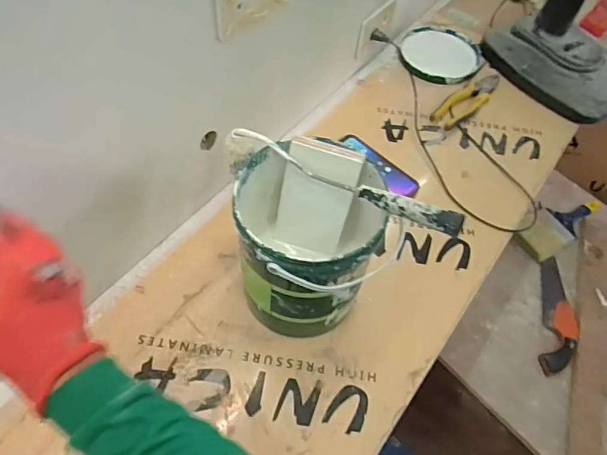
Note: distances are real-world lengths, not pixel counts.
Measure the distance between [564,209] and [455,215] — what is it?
858mm

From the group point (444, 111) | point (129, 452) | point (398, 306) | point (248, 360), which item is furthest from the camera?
point (444, 111)

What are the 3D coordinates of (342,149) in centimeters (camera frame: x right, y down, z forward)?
(4.5, -9.1, 53.2)

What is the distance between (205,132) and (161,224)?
0.15 metres

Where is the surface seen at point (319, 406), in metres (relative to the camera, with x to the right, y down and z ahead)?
(0.020, 0.229, 0.587)

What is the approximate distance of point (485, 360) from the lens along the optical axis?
90.3cm

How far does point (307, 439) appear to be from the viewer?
565 millimetres

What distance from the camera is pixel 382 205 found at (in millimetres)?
480

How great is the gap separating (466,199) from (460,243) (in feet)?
0.29

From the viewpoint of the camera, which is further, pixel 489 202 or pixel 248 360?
pixel 489 202

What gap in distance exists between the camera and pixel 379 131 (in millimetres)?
871

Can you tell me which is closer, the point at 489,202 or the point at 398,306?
the point at 398,306

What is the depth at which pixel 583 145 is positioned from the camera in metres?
1.91

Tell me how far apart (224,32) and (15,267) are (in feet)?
1.16

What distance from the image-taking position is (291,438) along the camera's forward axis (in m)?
0.56

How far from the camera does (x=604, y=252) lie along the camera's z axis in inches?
40.72

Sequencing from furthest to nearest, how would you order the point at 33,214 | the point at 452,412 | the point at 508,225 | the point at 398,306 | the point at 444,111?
the point at 452,412
the point at 444,111
the point at 508,225
the point at 398,306
the point at 33,214

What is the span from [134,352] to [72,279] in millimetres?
254

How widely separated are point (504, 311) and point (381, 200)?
2.032 ft

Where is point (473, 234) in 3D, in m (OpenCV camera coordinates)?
(0.278, 0.011, 0.748)

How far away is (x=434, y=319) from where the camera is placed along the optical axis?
66.2 centimetres

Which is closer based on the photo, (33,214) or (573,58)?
(33,214)

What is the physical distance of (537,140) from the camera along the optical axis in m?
0.88
